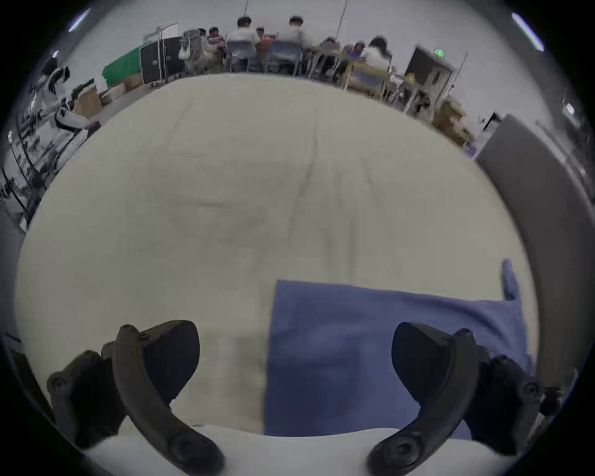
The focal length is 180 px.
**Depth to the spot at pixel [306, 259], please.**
7.2 in.

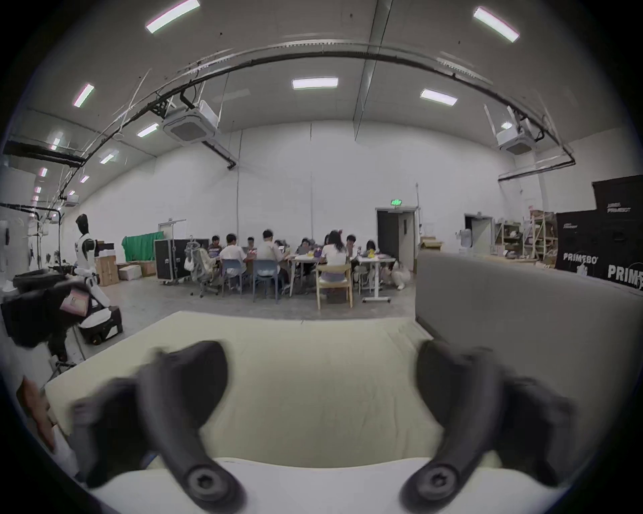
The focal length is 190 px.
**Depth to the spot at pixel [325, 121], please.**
223.1 in.

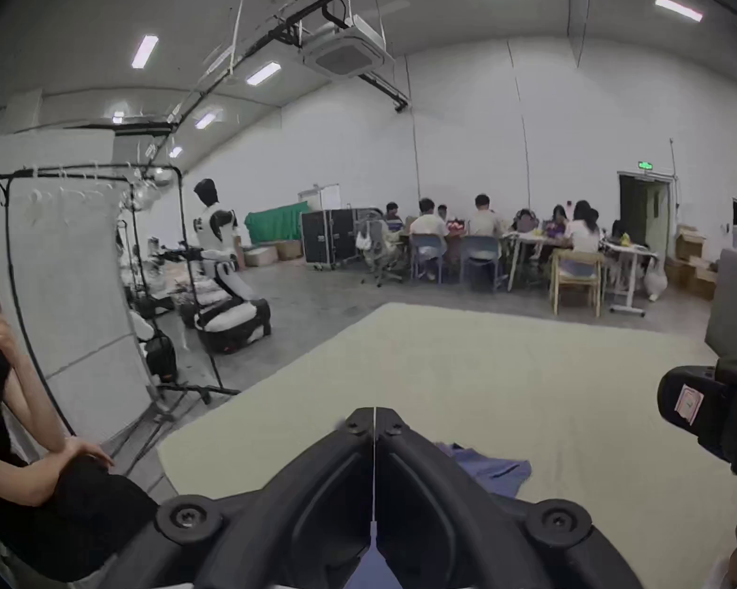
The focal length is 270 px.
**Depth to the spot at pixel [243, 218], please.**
378.3 in.

